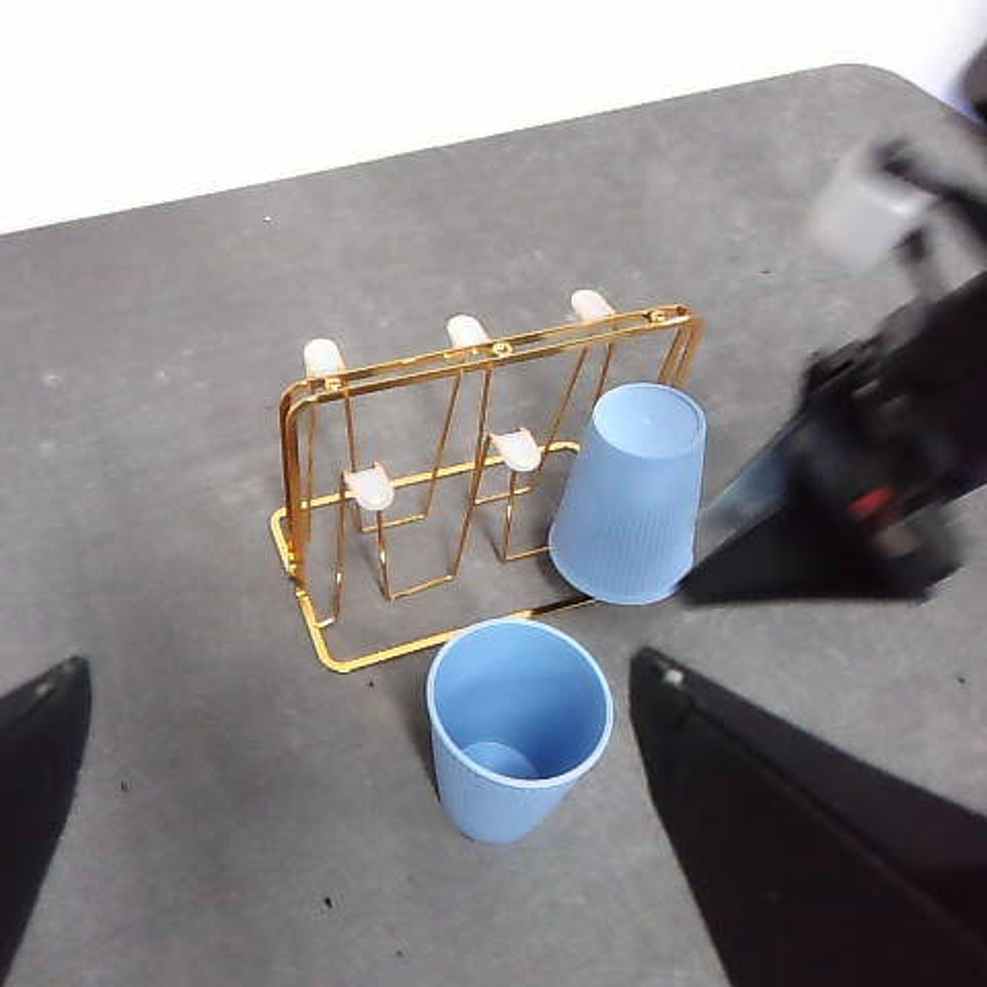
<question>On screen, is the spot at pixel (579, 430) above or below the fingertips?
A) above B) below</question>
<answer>A</answer>
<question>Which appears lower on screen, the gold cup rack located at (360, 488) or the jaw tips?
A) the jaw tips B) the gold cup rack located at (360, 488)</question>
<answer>A</answer>
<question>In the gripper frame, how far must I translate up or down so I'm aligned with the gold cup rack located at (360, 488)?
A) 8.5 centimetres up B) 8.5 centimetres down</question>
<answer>B</answer>
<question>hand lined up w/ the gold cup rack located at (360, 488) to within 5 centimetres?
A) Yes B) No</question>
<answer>B</answer>
